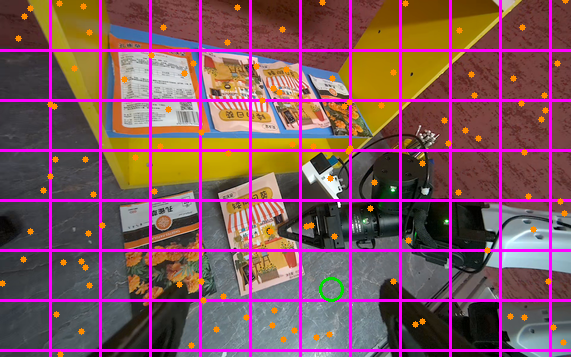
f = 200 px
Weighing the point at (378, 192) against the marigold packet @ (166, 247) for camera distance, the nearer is the point at (378, 192).
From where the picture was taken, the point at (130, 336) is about 6 centimeters away.
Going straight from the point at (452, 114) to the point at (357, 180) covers 38 centimeters.
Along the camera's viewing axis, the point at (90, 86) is 20 centimeters out.
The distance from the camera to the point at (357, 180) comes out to 60 centimeters.
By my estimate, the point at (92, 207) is 31 centimeters from the camera.
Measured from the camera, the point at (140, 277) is 30 centimeters away.
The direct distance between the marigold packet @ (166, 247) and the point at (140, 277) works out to 5 centimeters.
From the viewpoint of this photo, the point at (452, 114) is 64 centimeters away.
